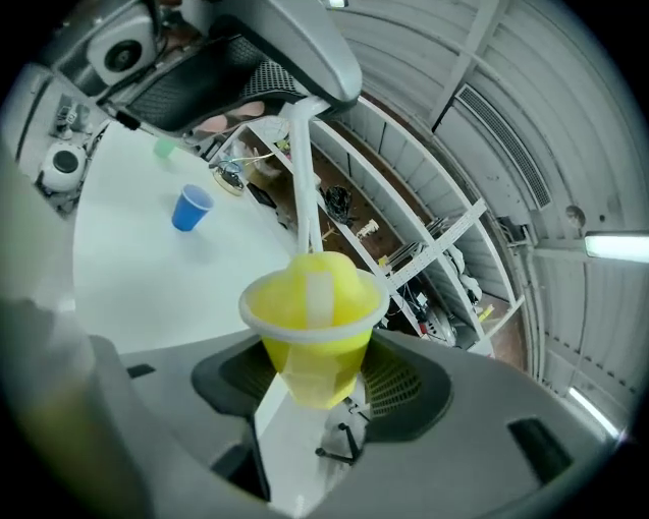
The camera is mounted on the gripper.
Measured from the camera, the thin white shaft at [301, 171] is 6.7 centimeters away.
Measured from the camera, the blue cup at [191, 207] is 21.5 centimeters away.
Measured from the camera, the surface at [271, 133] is 43.0 centimeters away.
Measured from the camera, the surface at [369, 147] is 151.0 centimeters away.
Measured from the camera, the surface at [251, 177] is 128.7 centimeters away.
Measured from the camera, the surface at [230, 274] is 30.6 centimeters away.
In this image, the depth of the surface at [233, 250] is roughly 36.0 centimeters.
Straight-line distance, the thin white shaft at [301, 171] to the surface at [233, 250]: 36.7 centimeters.
